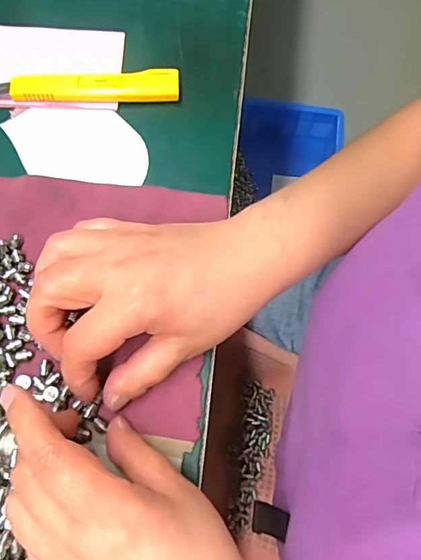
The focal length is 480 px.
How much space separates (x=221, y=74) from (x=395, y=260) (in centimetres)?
19.1

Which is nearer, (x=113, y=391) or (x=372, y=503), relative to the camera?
(x=372, y=503)

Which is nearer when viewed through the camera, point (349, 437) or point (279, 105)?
point (349, 437)

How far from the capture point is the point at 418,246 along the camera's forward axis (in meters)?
0.23

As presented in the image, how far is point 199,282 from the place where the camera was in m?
0.24

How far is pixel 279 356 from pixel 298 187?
0.22m

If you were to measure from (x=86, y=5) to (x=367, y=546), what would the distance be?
386 millimetres

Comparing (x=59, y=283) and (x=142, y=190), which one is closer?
(x=59, y=283)

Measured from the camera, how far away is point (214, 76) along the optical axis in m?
0.34

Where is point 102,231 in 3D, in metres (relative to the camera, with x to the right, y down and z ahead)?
(-0.058, -0.026, 0.253)

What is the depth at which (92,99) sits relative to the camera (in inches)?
12.73

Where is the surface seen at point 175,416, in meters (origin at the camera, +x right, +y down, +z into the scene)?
(-0.019, 0.076, 0.272)

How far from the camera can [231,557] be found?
216mm

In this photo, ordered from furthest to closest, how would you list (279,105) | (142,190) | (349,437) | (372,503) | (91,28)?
1. (279,105)
2. (91,28)
3. (142,190)
4. (349,437)
5. (372,503)

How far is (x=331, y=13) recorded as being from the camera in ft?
5.57

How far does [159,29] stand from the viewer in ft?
1.15

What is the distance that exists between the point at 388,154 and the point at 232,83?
121 mm

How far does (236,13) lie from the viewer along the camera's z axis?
358mm

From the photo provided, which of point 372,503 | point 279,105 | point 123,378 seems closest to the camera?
point 372,503

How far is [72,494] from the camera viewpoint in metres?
0.20

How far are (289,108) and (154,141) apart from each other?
889 millimetres

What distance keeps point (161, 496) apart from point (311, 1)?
1.83 m

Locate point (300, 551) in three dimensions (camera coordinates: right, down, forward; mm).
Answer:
(44, 133, 240)
